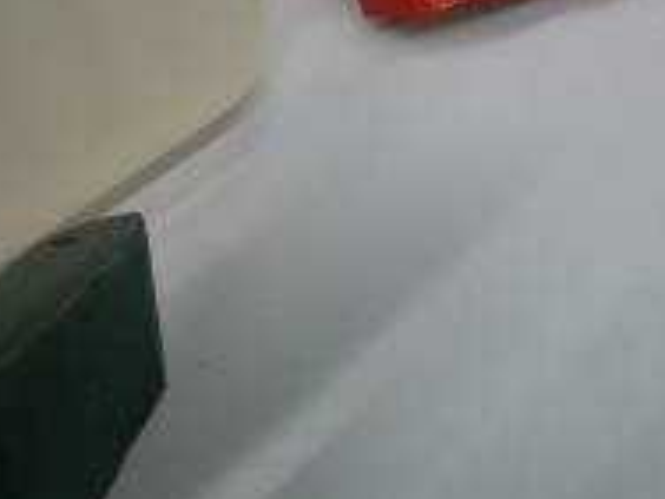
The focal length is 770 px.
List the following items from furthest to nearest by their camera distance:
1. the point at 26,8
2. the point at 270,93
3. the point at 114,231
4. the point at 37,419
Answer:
1. the point at 270,93
2. the point at 26,8
3. the point at 114,231
4. the point at 37,419

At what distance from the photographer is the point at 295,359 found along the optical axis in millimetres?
137

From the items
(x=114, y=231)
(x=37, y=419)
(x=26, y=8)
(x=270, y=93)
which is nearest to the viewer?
(x=37, y=419)

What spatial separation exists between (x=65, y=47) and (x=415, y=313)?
0.073 metres

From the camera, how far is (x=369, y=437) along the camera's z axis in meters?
0.128

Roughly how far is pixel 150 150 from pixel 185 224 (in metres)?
0.016

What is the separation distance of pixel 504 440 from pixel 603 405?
19 mm

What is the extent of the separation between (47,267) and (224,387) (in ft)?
0.177

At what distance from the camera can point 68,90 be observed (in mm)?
131

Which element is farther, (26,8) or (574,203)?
(574,203)

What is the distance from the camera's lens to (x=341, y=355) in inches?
5.39

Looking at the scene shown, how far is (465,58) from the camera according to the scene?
18.2 cm

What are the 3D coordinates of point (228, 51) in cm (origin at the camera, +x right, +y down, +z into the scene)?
(-2.0, -3.9, 15.8)

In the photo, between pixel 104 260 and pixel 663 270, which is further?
pixel 663 270

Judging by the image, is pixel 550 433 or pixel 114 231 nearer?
pixel 114 231

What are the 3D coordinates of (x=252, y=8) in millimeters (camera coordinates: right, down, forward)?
(-15, -47, 156)

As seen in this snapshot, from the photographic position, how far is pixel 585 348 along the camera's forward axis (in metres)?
0.136

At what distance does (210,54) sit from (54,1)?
0.127 feet

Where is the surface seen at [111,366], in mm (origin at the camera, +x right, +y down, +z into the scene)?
(-24, 13, 88)

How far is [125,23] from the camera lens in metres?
0.132

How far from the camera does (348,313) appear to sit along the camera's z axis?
14.2 cm

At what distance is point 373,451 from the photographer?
0.126 m

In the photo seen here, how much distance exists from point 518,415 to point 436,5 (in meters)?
0.102
